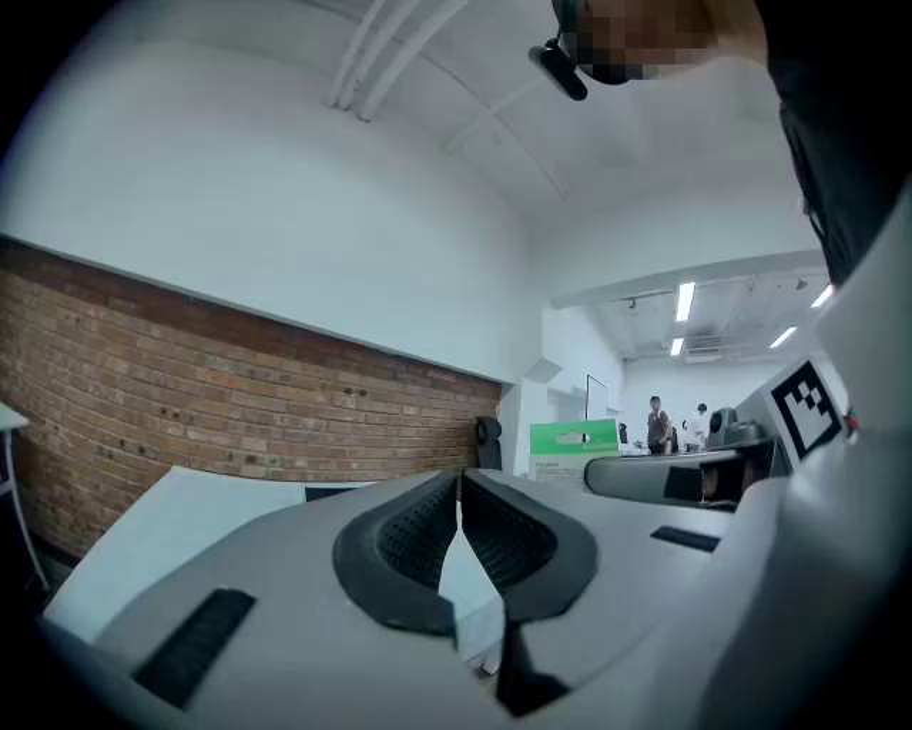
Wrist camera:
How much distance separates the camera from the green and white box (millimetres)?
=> 151 millimetres
